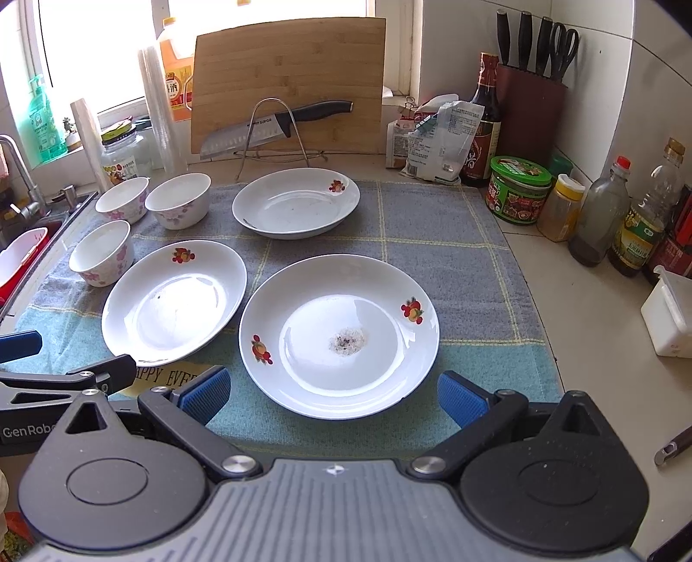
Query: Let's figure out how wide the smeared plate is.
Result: 0.176 metres
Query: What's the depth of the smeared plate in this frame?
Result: 0.306 metres
